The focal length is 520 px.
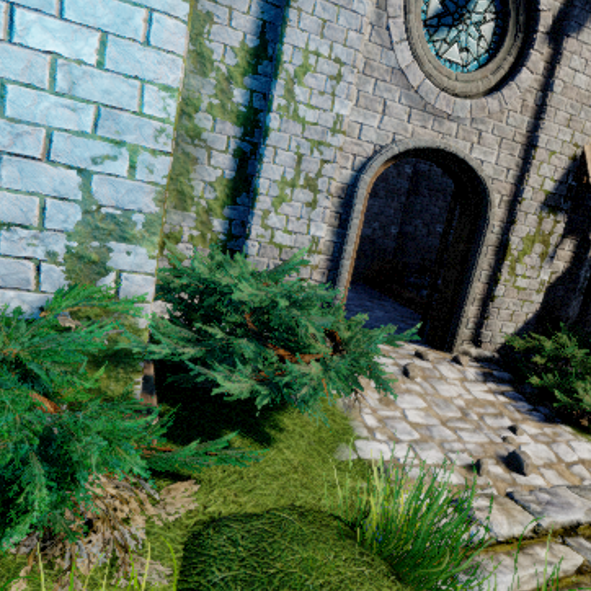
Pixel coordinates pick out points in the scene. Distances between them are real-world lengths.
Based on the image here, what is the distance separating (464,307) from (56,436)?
6223mm

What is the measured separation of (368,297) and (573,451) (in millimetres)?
6020

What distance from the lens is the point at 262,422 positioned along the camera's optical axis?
15.5ft

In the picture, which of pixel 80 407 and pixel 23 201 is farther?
pixel 80 407

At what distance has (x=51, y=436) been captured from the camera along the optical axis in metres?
2.62

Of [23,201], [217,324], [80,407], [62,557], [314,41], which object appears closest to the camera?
[62,557]

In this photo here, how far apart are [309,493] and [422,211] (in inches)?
414

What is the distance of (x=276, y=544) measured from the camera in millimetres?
2985

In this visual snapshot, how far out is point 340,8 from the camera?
6145 mm

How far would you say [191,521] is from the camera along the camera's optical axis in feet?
10.8

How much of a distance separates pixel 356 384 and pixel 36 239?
7.83 ft

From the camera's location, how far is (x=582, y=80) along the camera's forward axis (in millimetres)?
7219

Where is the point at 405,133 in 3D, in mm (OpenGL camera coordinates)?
(1465, 2105, -6817)

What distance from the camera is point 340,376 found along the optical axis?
3.99m

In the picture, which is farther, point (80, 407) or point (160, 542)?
point (80, 407)

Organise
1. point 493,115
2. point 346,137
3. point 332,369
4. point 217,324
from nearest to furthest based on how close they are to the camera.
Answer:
point 332,369, point 217,324, point 346,137, point 493,115

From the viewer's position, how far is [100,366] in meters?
3.58

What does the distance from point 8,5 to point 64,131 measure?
63 cm

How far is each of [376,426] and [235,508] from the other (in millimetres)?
1977

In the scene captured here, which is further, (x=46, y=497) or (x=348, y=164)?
(x=348, y=164)

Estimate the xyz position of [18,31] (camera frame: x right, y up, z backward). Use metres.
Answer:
(-1.43, 1.38, -3.06)

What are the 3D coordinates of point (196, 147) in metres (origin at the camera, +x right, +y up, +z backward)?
(-1.09, 1.67, -6.30)

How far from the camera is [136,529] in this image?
10.1ft
